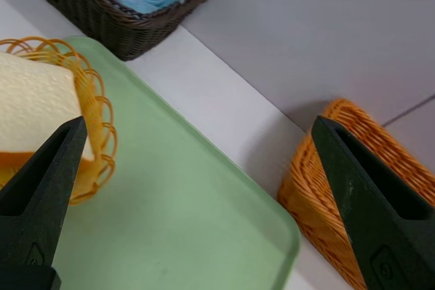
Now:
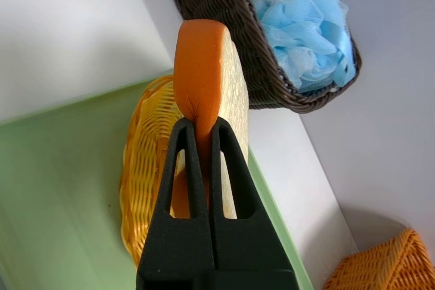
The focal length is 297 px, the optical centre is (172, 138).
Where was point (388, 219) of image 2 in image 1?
[324, 102]
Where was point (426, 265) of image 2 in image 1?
[371, 126]
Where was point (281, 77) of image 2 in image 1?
[117, 6]
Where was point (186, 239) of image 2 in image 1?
on the gripper
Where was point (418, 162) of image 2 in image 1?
[313, 35]
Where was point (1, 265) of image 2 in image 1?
out of view
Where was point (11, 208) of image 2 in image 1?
out of view
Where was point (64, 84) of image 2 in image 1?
out of view
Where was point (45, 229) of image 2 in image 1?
out of view
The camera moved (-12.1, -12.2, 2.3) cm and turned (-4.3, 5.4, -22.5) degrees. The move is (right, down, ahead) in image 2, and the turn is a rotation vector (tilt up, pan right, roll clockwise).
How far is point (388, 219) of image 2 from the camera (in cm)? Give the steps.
Same point in image 1: (324, 102)
Lens distortion: small
With the camera's turn undone = (324, 102) rotated by (4.3, -5.4, 22.5) degrees = (298, 135)
Parallax in x = 298 − 388 = -90 px
Pixels from centre = 298 − 172 = 126 px
Depth = (focal length × move right − pixels from centre × move ahead) ÷ parallax = (297 × (-12.1) − 126 × 2.3) ÷ (-90) = (-3593.7 − 289.8) ÷ (-90) = -3883.5 ÷ (-90) = 43.1 cm
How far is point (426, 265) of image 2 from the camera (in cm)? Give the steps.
Same point in image 1: (371, 126)
Lens distortion: small
With the camera's turn undone = (371, 126) rotated by (4.3, -5.4, 22.5) degrees = (327, 173)
Parallax in x = 327 − 426 = -99 px
Pixels from centre = 327 − 172 = 155 px
Depth = (focal length × move right − pixels from centre × move ahead) ÷ parallax = (297 × (-12.1) − 155 × 2.3) ÷ (-99) = (-3593.7 − 356.5) ÷ (-99) = -3950.2 ÷ (-99) = 39.9 cm
